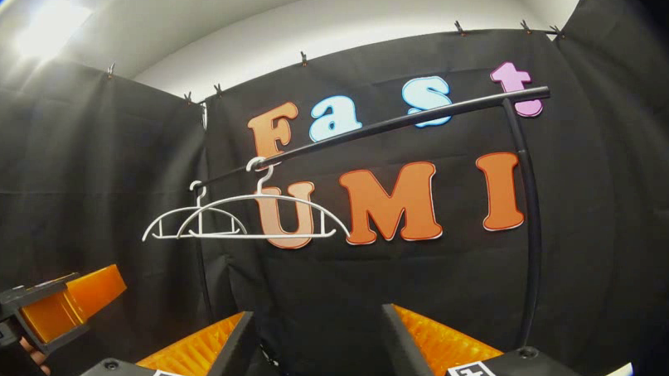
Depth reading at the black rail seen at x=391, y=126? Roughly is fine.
I'd say 40 cm.
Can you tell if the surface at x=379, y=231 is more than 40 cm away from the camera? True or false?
true
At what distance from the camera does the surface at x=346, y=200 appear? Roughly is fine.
It's roughly 98 cm from the lens.
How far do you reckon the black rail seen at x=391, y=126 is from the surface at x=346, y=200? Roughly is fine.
About 61 cm apart.
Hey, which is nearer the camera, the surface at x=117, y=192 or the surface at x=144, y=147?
The surface at x=117, y=192, by the look of it.
